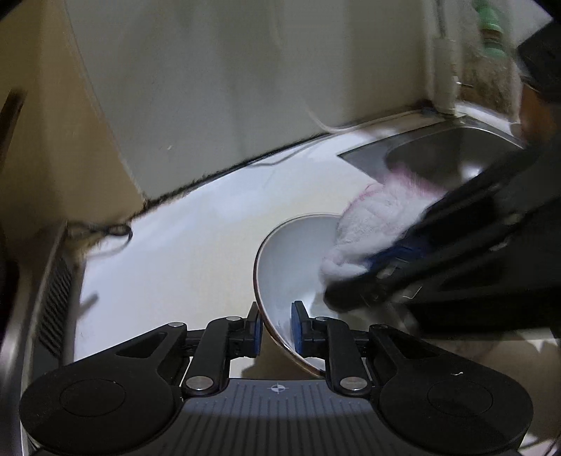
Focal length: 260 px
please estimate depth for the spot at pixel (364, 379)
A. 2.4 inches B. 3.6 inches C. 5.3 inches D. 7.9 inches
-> A.
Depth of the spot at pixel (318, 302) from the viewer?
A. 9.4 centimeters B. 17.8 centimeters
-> B.
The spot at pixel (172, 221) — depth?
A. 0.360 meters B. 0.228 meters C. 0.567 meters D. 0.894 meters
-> A.
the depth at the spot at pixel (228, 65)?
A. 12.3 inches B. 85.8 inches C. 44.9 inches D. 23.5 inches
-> A.
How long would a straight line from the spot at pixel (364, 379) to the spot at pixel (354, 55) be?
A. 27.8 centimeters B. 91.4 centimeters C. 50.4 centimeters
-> C.
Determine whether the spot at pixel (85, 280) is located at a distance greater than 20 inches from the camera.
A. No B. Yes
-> A.
